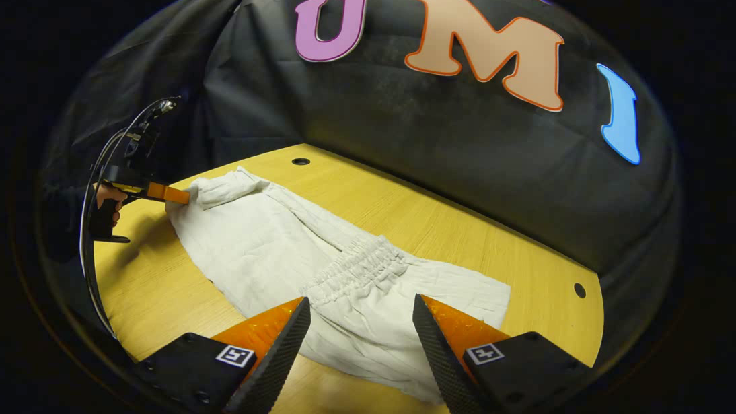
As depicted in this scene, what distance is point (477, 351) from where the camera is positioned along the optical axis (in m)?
0.06

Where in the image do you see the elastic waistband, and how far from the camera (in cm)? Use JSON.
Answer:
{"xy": [360, 266], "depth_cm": 25.3}

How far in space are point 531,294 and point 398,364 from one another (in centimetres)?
30.0

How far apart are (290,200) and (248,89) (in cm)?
59.5

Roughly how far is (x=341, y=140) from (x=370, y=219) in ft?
0.98

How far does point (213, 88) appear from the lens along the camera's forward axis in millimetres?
617

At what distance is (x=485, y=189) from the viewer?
0.45 m

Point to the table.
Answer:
(152,288)

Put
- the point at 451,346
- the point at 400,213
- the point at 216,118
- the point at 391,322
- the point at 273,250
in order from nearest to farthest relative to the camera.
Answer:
1. the point at 451,346
2. the point at 391,322
3. the point at 273,250
4. the point at 400,213
5. the point at 216,118

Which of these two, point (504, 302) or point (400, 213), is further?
point (400, 213)

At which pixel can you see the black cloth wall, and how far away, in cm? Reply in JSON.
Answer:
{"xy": [401, 133], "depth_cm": 48.5}

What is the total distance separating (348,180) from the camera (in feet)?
1.79

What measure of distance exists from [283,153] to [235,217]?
15.03 inches

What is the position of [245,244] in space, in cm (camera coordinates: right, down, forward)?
(-19.2, 6.6, 29.2)

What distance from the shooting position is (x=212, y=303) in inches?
7.91

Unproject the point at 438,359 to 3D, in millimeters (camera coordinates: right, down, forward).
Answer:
(36, 84, 75)

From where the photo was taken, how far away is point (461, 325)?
0.309ft

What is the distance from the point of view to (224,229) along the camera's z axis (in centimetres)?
30.6

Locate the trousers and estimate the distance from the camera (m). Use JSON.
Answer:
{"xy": [253, 246], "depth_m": 0.291}

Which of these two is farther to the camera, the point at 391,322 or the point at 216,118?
the point at 216,118

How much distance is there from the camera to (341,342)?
0.616 ft
